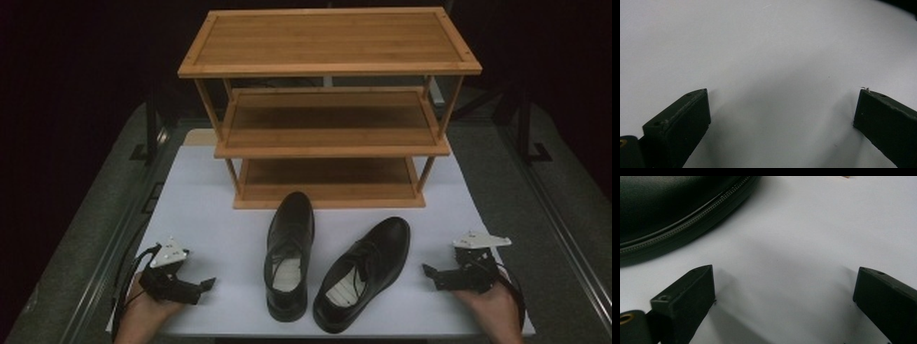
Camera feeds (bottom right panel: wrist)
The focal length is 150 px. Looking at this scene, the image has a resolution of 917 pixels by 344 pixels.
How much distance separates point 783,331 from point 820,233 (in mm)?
81

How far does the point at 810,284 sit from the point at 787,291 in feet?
0.056

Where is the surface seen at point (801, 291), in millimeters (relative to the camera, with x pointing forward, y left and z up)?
(105, -23, -22)

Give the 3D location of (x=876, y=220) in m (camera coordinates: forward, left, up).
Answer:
(0.130, -0.093, 0.034)

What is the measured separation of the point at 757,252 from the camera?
11.9cm

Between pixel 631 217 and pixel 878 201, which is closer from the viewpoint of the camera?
pixel 631 217

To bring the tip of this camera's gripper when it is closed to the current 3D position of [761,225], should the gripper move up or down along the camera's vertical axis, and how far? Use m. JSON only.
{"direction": "up", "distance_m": 0.036}

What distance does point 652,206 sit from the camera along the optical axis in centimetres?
9.5

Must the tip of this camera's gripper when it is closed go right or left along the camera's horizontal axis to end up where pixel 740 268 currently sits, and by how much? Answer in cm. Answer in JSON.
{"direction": "left", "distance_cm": 3.0}

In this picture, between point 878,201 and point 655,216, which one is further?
point 878,201

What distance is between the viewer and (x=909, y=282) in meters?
0.107

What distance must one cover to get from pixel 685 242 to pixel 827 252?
0.109 m

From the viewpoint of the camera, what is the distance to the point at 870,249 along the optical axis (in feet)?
0.387

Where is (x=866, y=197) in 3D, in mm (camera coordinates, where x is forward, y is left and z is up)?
(143, -93, 59)

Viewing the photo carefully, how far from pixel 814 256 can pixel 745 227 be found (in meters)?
0.061

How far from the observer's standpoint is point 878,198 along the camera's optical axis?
14.2cm

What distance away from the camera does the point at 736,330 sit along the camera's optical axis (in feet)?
0.311

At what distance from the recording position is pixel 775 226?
0.426 feet

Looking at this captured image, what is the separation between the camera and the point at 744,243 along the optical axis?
123 mm

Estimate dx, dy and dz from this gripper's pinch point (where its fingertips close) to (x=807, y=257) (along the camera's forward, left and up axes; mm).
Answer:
(4, -21, 9)

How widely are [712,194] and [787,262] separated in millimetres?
71

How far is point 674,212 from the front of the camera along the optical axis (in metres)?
0.099

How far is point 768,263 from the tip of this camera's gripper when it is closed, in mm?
9

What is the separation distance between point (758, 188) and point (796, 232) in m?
0.063
